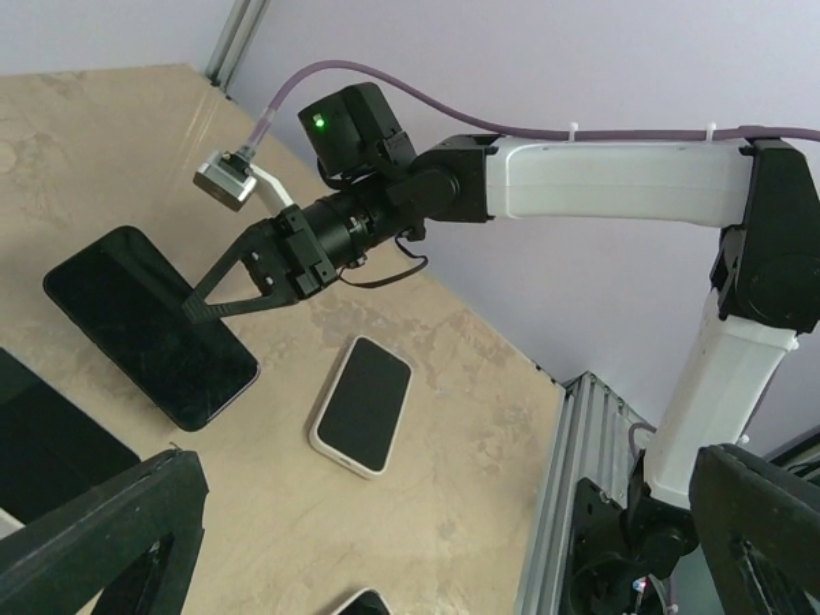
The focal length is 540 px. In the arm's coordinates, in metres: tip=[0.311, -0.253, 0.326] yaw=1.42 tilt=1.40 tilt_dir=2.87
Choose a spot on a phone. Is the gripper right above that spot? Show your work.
Phone: at (119, 290)
Spot straight below the gripper: below the image
Offset right in the image: about -0.110 m
Offset up in the image: about 0.238 m
Image right, in the arm's axes = (cos(yaw), sin(yaw)) = (cos(1.42), sin(1.42)) = (0.150, 0.989)
Image up, in the arm's axes = (-sin(yaw), cos(yaw)) = (-0.989, 0.150)
Move = offset right * image right + offset up * image up = -0.110 * (0.150, 0.989) + 0.238 * (-0.989, 0.150) = (-0.252, -0.073) m
New position = tip + move = (0.311, -0.253) + (-0.252, -0.073) = (0.059, -0.326) m
Length of the move = sqrt((-0.252)^2 + (-0.073)^2) = 0.262 m
Lined up (within 0.02 m)? 0.262 >= 0.02, so no
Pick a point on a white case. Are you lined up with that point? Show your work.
White case: at (330, 451)
Spot straight below the gripper: below the image
Offset right in the image: about 0.088 m
Offset up in the image: about 0.223 m
Image right, in the arm's axes = (cos(yaw), sin(yaw)) = (cos(1.42), sin(1.42)) = (0.150, 0.989)
Image up, in the arm's axes = (-sin(yaw), cos(yaw)) = (-0.989, 0.150)
Move = offset right * image right + offset up * image up = 0.088 * (0.150, 0.989) + 0.223 * (-0.989, 0.150) = (-0.207, 0.120) m
New position = tip + move = (0.311, -0.253) + (-0.207, 0.120) = (0.104, -0.133) m
Length of the move = sqrt((-0.207)^2 + 0.120^2) = 0.239 m
Lined up (within 0.02 m)? 0.239 >= 0.02, so no
